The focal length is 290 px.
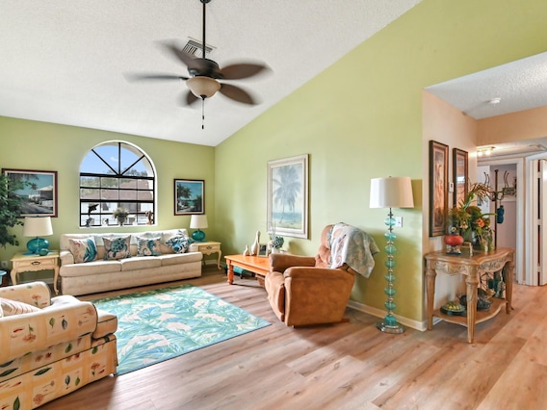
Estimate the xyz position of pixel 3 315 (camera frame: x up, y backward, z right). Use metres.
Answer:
(-0.73, -1.91, -1.78)

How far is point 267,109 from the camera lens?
5.14 metres

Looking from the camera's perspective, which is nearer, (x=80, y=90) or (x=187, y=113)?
(x=80, y=90)

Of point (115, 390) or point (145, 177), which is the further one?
point (145, 177)

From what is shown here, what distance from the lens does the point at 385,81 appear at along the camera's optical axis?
11.3 ft

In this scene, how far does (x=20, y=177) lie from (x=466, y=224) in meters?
6.34

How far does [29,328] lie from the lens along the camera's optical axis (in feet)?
5.90

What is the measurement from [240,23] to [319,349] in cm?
334

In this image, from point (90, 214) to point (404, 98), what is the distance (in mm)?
5356

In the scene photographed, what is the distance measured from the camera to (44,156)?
4.76 metres

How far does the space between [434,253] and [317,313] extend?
143 centimetres

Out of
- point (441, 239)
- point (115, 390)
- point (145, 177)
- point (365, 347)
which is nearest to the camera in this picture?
point (115, 390)

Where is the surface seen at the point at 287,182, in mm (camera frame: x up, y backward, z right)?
(368, -4774, 224)

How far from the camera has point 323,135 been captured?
418 cm

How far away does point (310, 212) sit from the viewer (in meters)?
4.41

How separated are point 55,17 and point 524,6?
413 centimetres

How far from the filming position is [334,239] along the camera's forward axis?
3554 mm

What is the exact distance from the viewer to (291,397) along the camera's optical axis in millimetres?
2036

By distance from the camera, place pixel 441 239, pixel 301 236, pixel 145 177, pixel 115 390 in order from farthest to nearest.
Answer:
1. pixel 145 177
2. pixel 301 236
3. pixel 441 239
4. pixel 115 390

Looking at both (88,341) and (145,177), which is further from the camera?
(145,177)

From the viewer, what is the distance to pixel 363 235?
335cm

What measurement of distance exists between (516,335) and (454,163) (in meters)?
1.95

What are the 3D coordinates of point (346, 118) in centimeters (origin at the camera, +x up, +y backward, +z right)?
(113, -387, 95)
